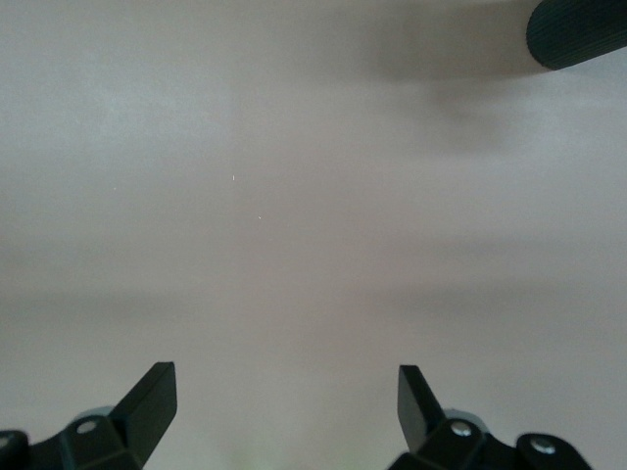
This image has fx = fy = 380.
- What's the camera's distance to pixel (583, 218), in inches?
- Pixel (583, 218) sits about 22.0 in away.
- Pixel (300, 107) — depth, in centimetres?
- The camera is 52.5 cm from pixel (300, 107).
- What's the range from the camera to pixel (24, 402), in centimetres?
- The camera is 61.9 cm from pixel (24, 402).
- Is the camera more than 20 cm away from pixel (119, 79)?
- yes
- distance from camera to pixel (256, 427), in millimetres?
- Roughly 629 mm.
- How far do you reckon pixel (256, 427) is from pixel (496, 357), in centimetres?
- Estimated: 40.9 cm.
